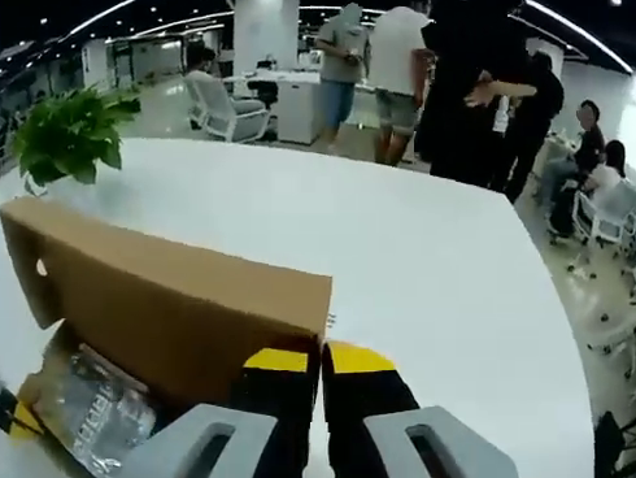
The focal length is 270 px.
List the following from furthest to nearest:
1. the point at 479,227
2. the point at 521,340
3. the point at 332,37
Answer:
the point at 332,37 → the point at 479,227 → the point at 521,340

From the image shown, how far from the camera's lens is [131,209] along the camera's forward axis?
54.4cm

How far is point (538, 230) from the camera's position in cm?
208.1

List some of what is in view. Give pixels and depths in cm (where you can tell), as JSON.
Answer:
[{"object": "potted plant", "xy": [69, 137]}, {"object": "table among office chairs", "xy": [225, 111], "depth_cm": 190.6}, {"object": "bag", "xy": [95, 403]}]

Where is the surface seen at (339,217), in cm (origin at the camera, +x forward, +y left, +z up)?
(58.0, -4.6, 4.5)

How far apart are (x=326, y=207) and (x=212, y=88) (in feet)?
5.980

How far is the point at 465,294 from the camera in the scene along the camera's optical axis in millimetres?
426

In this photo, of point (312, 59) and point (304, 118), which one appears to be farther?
point (312, 59)

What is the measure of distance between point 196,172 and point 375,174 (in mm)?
517

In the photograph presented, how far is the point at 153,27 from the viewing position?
3.979 meters

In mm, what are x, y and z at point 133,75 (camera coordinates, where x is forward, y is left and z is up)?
(4642, 4522, 3901)

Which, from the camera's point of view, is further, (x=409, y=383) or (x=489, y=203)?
(x=489, y=203)

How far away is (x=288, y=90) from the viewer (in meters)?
2.667

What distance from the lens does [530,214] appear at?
2307 millimetres

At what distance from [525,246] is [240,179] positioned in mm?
757

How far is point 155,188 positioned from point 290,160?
0.405 meters

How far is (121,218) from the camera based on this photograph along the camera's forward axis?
514 millimetres

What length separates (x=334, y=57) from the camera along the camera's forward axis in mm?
2286
